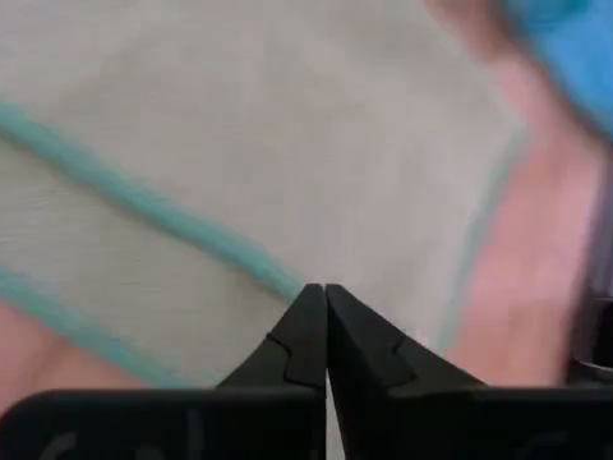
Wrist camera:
<question>I'd like to know the distance between point (x=54, y=217) and point (x=537, y=87). Give it in meters. No need to be exact. Answer in JSON.</question>
<answer>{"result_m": 0.27}</answer>
<question>What's the depth to point (x=525, y=331) in meters? No need to be exact. Answer in JSON.</question>
<answer>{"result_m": 0.22}</answer>
<question>So how much further back is point (x=556, y=323) than point (x=425, y=129), then in meters? No need to be exact. Answer in JSON.</question>
<answer>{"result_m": 0.04}</answer>
<question>Is point (x=520, y=105) or point (x=47, y=224) the nearer one? Answer in JSON.</question>
<answer>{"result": "point (x=47, y=224)"}</answer>
<question>Find the real distance, not the image one, between point (x=556, y=323) and point (x=525, y=331). Give it in meters. No need to be exact. Answer in JSON.</question>
<answer>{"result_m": 0.03}</answer>
